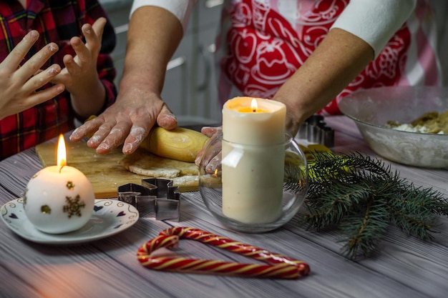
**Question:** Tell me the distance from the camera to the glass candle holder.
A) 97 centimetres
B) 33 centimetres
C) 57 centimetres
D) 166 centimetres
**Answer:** A

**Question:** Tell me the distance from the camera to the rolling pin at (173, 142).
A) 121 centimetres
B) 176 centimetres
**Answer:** A

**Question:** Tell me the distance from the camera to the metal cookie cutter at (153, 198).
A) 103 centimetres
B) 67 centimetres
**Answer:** A

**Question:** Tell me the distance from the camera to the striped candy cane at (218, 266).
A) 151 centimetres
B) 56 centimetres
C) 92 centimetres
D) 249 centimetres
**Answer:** C

